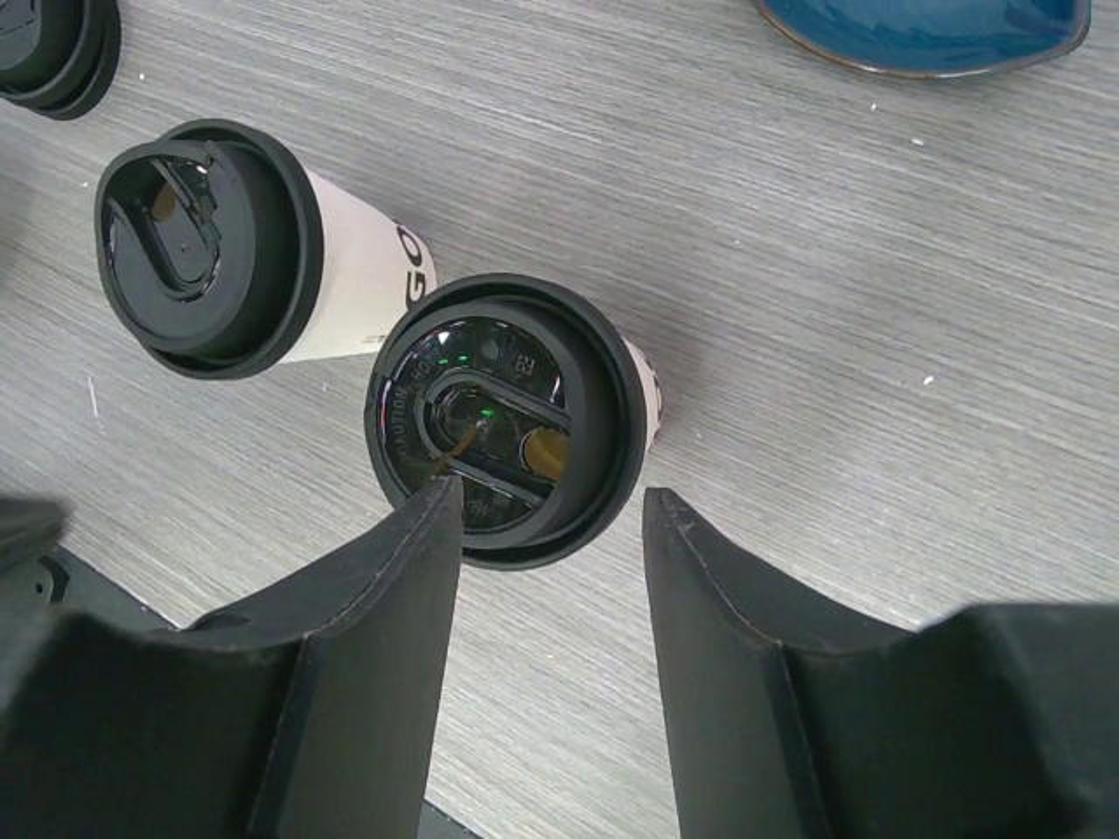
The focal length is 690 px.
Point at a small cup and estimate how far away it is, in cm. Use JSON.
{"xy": [247, 266], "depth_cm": 21.7}
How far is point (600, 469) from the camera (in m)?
0.188
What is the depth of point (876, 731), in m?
0.047
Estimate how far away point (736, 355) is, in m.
0.286
